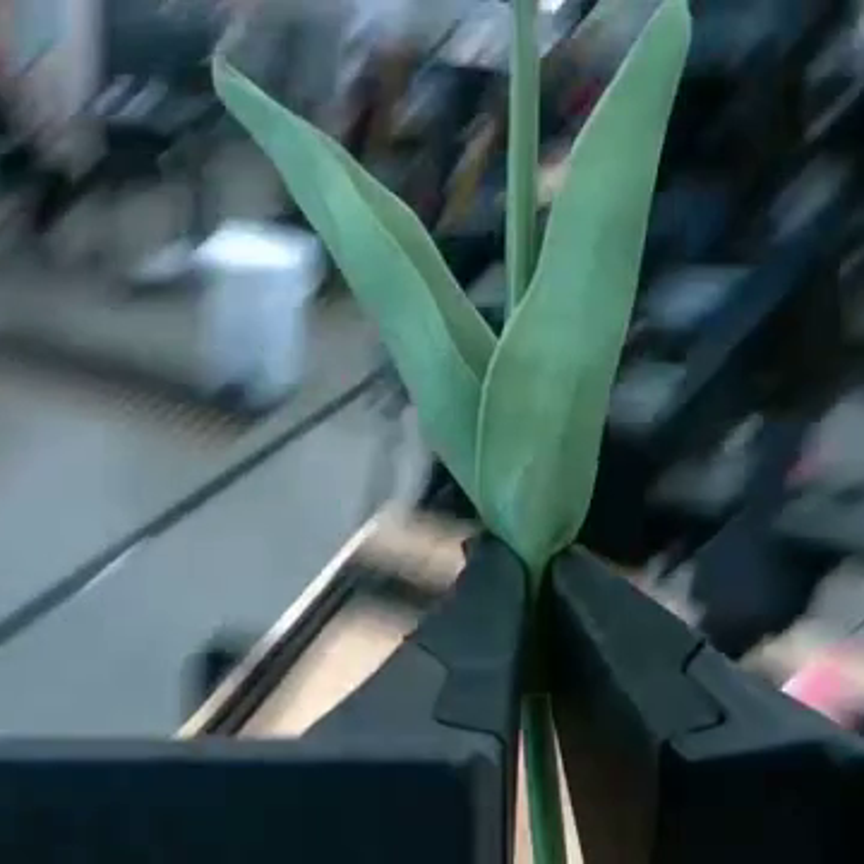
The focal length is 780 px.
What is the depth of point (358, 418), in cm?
324.8
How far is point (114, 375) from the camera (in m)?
3.288
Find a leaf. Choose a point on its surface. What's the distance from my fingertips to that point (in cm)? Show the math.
Where the fingertips would meet: at (535, 575), depth ≈ 11.0 cm
Leaf: at (548, 382), depth ≈ 10.6 cm
Forward = object depth − fingertip depth = 10.6 − 11.0 = -0.4 cm
Right of the fingertips ≈ 0.1 cm
Down from the fingertips ≈ -2.7 cm
Distance = √(forward² + right² + down²) = √((-0.4)² + 0.1² + (-2.7)²) = 2.7 cm
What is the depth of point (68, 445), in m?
2.711
